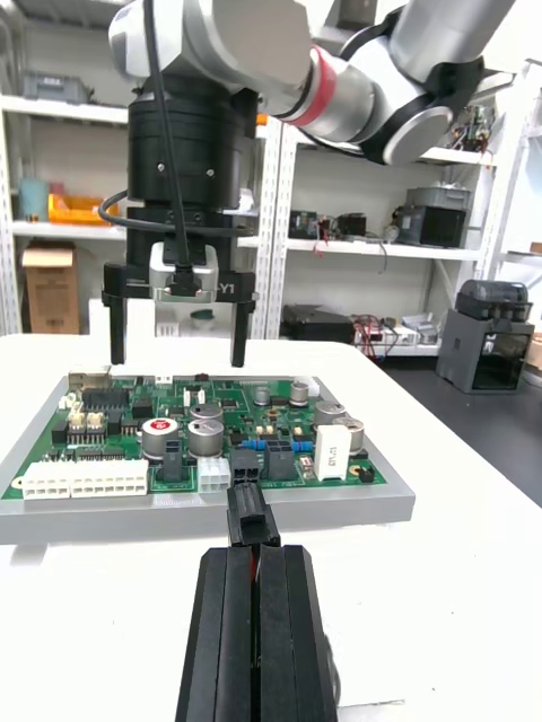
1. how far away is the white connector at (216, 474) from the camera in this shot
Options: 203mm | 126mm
203mm
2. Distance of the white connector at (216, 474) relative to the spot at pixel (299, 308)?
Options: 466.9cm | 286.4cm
286.4cm
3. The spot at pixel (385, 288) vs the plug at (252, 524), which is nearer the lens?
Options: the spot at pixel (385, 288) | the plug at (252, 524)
the plug at (252, 524)
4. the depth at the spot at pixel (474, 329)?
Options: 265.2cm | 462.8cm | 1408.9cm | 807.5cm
265.2cm
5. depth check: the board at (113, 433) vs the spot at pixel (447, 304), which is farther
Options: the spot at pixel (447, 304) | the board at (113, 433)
the spot at pixel (447, 304)
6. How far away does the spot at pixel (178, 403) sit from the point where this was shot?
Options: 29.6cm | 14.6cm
29.6cm
